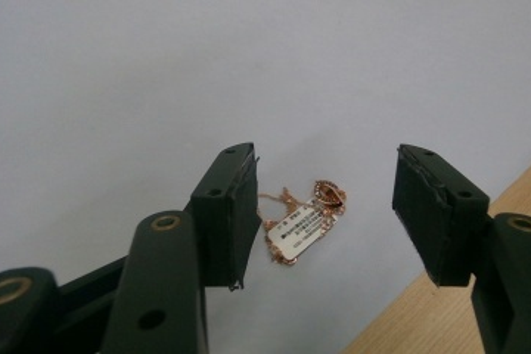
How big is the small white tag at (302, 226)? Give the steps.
Physical size ≈ 2.4 cm
Endpoints: (278, 247), (320, 213)
Apparent size = √((320 − 278)² + (247 − 213)²) = 54 px
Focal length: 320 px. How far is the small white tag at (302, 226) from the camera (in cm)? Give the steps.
Depth = focal length × physical size / apparent size = 320 × 2.4 / 54 = 14.2 cm
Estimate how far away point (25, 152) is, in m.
0.126
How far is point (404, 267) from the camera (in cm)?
14.5
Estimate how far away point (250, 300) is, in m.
0.126
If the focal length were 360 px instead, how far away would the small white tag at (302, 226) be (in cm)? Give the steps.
Depth = focal length × physical size / apparent size = 360 × 2.4 / 54 = 16.0 cm
